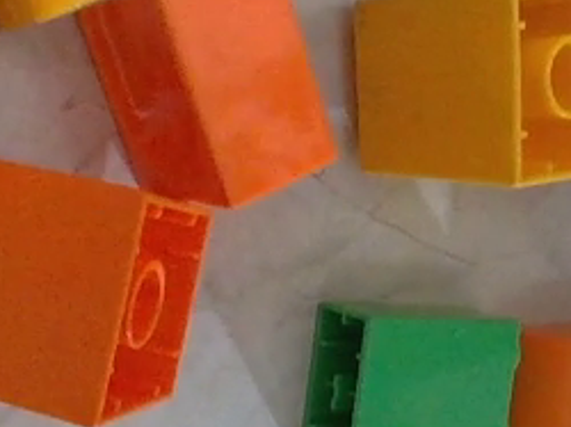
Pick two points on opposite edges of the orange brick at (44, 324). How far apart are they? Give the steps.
Real size ≈ 3.1 cm
Edges: (26, 407), (79, 176)
Size in the image = √((79 - 26)² + (407 - 176)²) = 237 px
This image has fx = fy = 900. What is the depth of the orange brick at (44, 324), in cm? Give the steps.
Depth = focal length · real size / size in the image = 900 · 3.1 / 237 = 11.8 cm
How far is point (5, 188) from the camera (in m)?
0.120
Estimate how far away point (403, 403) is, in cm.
16.2
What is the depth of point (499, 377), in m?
0.173
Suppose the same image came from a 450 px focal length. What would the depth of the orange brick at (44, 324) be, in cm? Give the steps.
Depth = focal length · real size / size in the image = 450 · 3.1 / 237 = 5.9 cm
